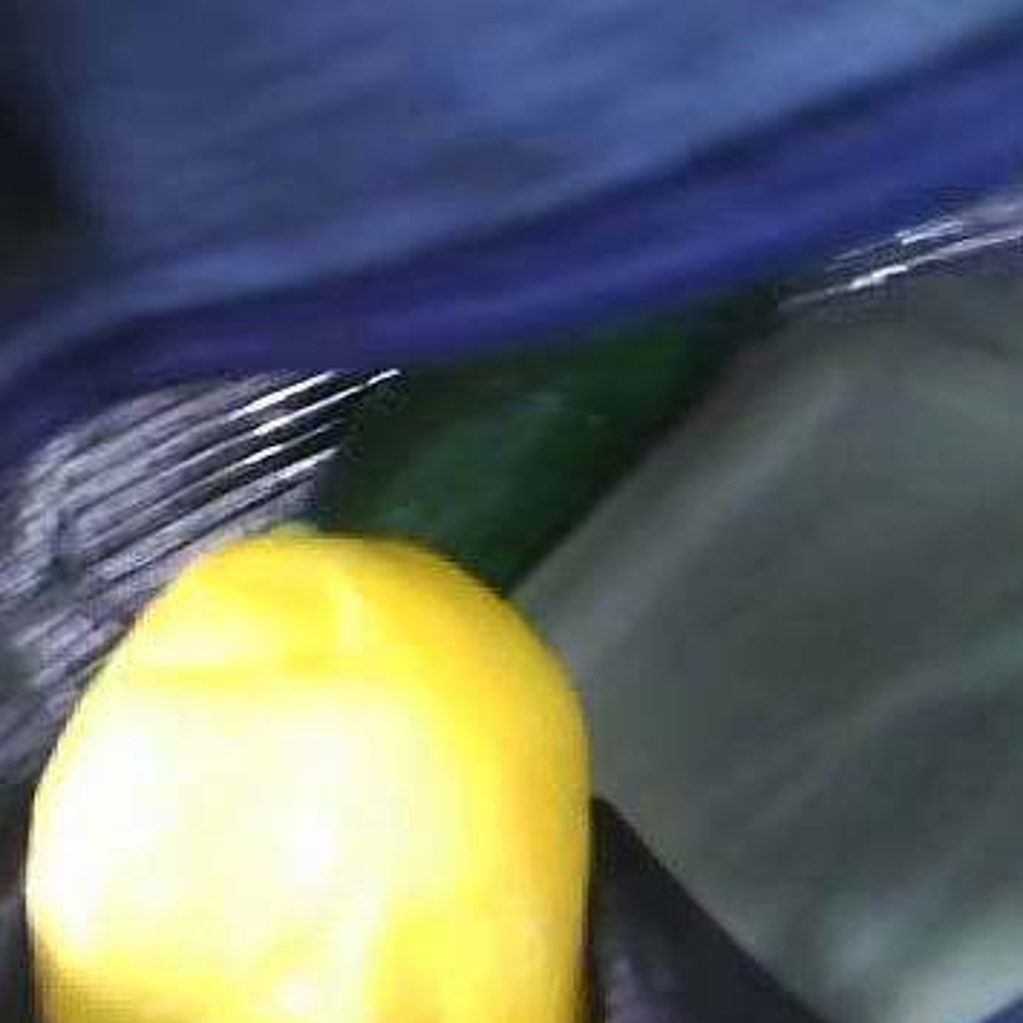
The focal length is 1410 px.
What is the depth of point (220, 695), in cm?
9.2
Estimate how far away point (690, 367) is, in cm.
22.0
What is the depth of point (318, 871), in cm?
8.7
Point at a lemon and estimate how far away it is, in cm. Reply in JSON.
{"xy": [312, 937], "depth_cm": 8.6}
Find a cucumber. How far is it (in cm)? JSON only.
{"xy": [505, 445], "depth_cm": 20.7}
